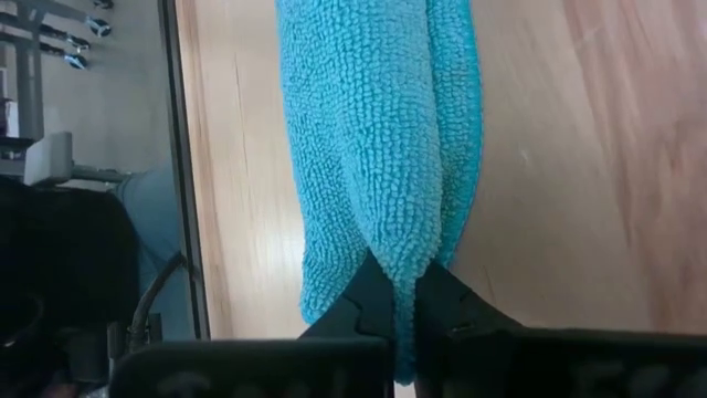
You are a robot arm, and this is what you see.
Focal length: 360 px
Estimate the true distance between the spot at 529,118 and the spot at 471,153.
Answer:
That's roughly 0.021 metres.
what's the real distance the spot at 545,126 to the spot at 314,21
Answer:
The distance is about 0.075 metres.
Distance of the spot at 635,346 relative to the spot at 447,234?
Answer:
Around 0.072 metres.
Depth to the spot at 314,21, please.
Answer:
Roughly 0.108 metres from the viewpoint.
